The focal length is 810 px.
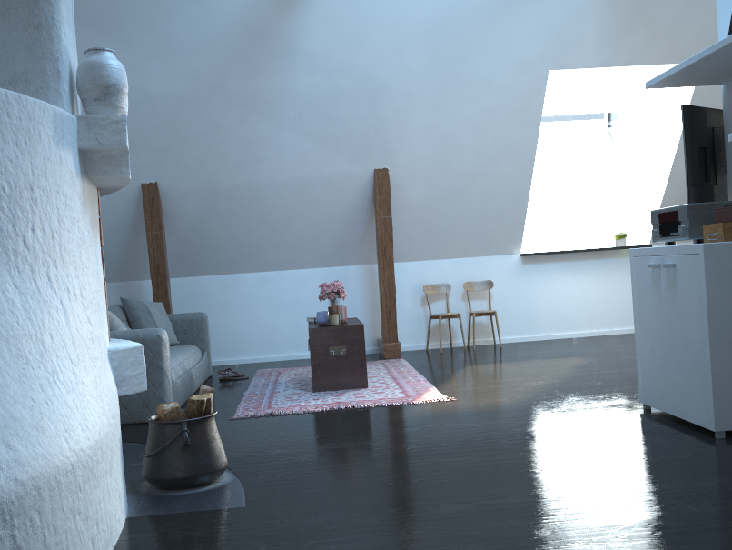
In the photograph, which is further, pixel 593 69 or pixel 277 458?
pixel 593 69

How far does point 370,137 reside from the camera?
298 inches

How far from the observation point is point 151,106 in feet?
23.4

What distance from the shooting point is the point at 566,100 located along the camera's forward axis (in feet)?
28.8

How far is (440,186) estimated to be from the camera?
8027mm

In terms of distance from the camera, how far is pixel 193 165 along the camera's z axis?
7586mm

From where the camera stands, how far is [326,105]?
731 centimetres

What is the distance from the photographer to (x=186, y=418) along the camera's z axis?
3.61 metres

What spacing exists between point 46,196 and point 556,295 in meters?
6.72

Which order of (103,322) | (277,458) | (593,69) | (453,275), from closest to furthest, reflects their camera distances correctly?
(103,322) < (277,458) < (593,69) < (453,275)

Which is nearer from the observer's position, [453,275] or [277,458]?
[277,458]

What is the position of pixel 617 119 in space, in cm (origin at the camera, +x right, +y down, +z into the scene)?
(459, -284, 1470)

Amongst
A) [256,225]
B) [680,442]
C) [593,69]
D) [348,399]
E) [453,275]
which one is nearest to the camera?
[680,442]

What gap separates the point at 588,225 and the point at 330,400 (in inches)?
810

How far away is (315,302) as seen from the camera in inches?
337

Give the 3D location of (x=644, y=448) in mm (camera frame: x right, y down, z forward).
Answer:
(1281, 798, 3694)

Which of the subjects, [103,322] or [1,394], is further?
[103,322]

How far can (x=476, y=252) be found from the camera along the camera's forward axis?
28.4ft

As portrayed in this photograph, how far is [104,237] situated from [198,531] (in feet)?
18.4

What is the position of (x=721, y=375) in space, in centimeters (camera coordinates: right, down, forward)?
(167, 47, 377)

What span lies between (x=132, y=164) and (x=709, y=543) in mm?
6266

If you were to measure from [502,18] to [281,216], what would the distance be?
283 cm

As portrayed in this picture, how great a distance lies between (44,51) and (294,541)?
6.80 feet
